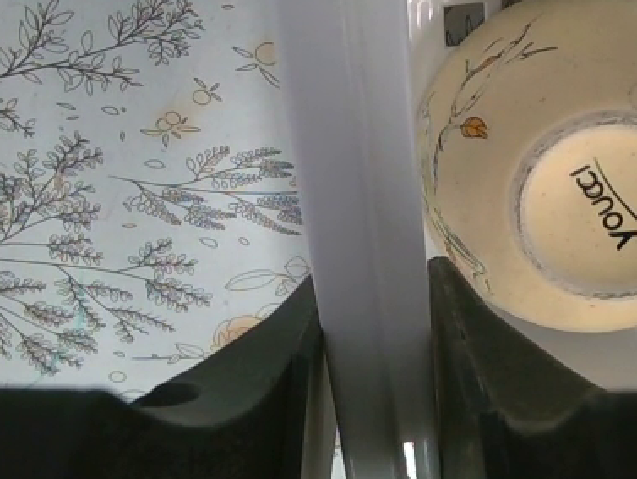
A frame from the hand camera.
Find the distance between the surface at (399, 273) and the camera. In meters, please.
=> Depth: 0.098 meters.
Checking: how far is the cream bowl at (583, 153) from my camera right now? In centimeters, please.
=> 15.6 centimeters or so.
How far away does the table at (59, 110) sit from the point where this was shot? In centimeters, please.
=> 23.1 centimeters from the camera.
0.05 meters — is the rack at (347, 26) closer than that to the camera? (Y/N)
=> N
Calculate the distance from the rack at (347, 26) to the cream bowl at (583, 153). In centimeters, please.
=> 9.8 centimeters
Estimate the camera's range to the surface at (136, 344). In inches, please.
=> 11.1 inches.
